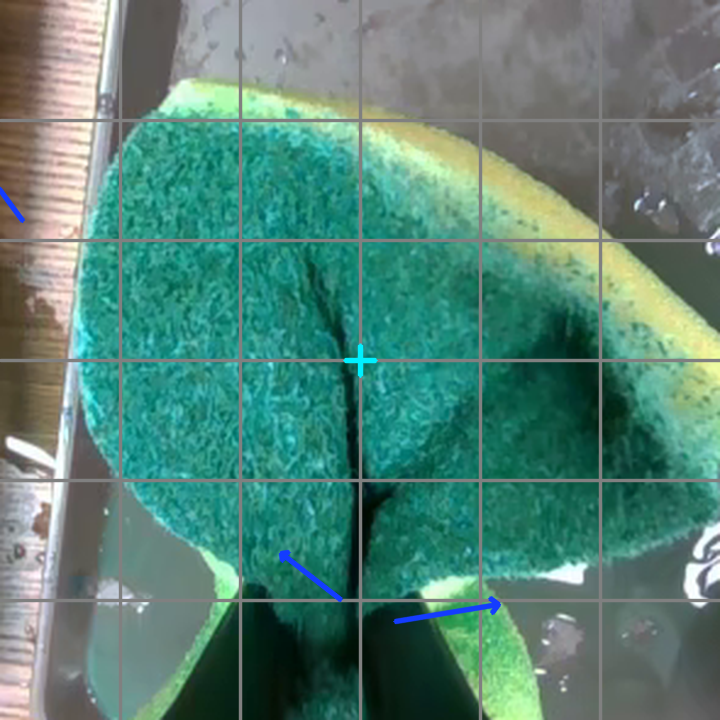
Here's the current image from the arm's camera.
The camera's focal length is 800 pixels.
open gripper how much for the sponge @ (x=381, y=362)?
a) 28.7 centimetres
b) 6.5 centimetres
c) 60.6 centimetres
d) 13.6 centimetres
b
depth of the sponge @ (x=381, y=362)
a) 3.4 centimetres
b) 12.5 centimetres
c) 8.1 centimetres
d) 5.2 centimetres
c
